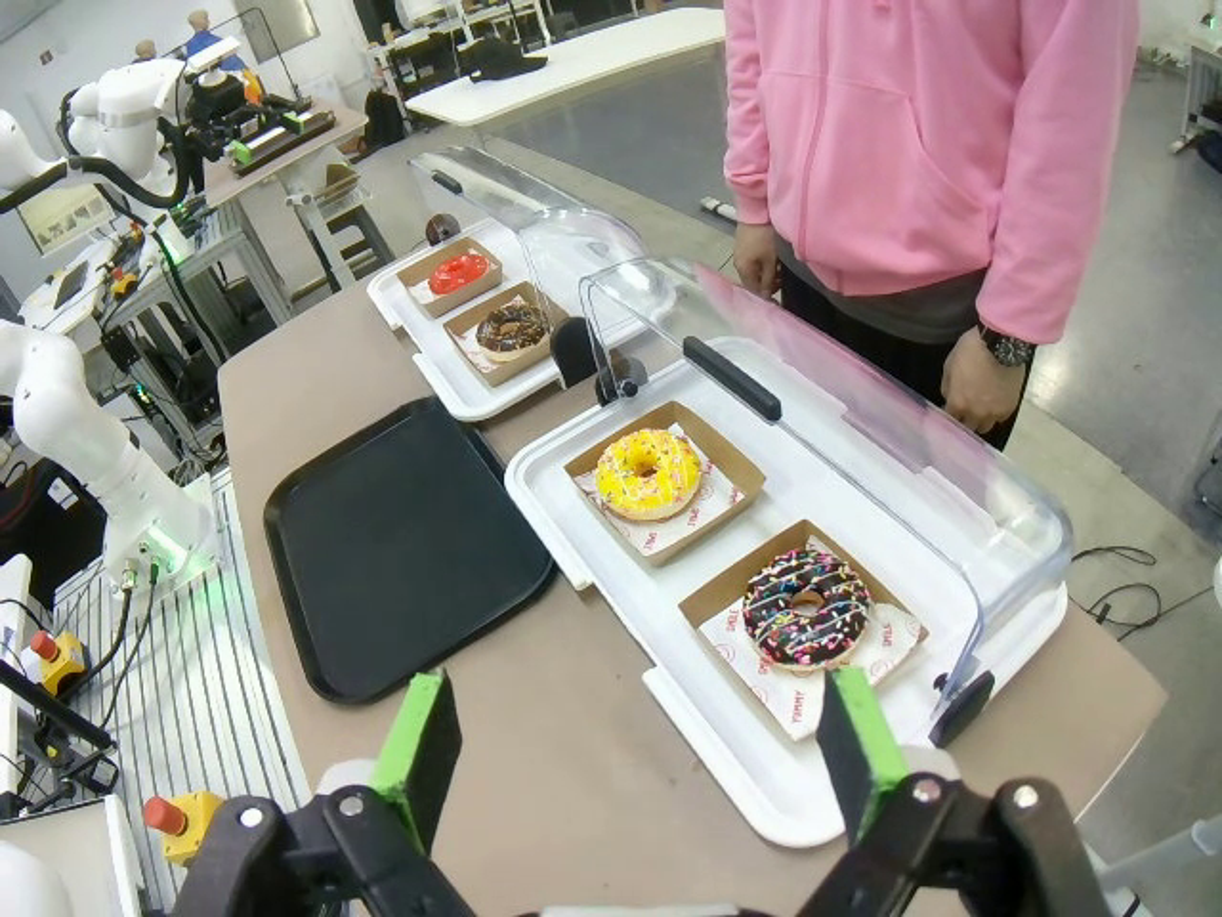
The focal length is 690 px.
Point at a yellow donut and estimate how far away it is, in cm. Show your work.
Position in the image: (646, 476)
Edges: (596, 475), (699, 475)
Size in the image = 699 - 596 = 103 px
Physical size ≈ 9.2 cm
Depth = focal length * physical size / size in the image = 690 * 9.2 / 103 = 61.6 cm
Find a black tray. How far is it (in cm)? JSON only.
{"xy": [405, 553], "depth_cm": 65.7}
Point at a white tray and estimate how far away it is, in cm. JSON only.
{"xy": [774, 774], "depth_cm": 43.2}
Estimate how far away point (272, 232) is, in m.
3.306
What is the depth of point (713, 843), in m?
0.418
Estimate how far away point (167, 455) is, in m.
2.225
